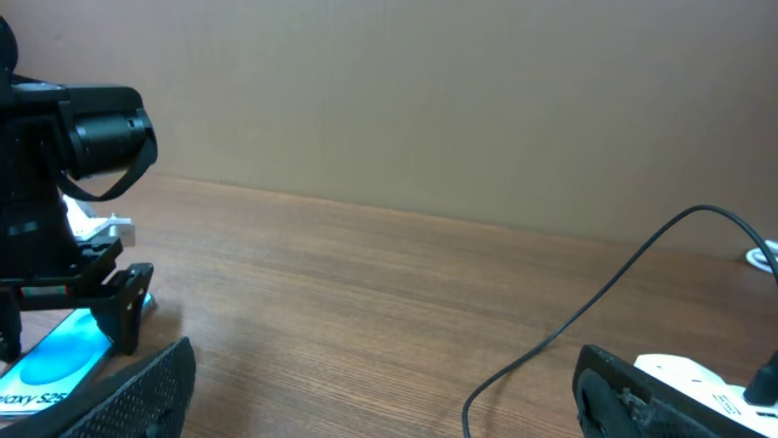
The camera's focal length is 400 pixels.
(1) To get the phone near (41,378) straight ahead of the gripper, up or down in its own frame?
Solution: Down
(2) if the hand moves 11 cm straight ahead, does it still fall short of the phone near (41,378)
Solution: Yes
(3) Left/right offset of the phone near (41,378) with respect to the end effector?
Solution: 26.2 cm left
